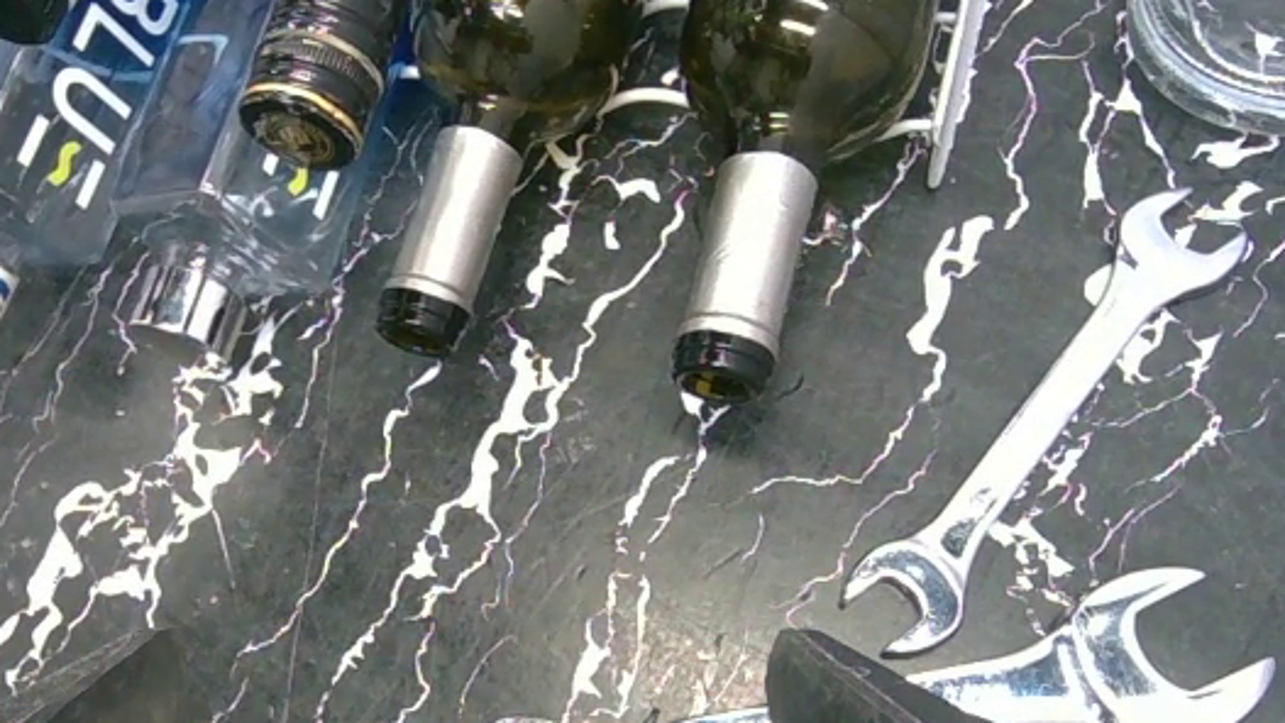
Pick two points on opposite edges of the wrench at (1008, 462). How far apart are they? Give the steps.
Real span ~ 13.9 cm
Endpoints: (908, 592), (1179, 243)
Apparent span = sqrt((1179 - 908)**2 + (592 - 243)**2) = 442 px
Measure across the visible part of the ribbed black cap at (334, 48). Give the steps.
Real span ~ 2.7 cm
Endpoints: (269, 24), (384, 67)
Apparent span = sqrt((384 - 269)**2 + (67 - 24)**2) = 123 px
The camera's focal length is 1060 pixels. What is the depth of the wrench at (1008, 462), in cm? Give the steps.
Distance = focal length * real span / apparent span = 1060 * 13.9 / 442 = 33.3 cm
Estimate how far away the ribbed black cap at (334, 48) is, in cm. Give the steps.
Distance = focal length * real span / apparent span = 1060 * 2.7 / 123 = 23.3 cm
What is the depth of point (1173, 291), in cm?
32.0
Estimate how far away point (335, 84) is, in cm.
23.6
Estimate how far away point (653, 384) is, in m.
0.351
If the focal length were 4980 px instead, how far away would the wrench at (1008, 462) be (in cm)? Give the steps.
Distance = focal length * real span / apparent span = 4980 * 13.9 / 442 = 156.6 cm
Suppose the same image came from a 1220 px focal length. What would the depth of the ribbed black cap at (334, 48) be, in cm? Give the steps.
Distance = focal length * real span / apparent span = 1220 * 2.7 / 123 = 26.8 cm
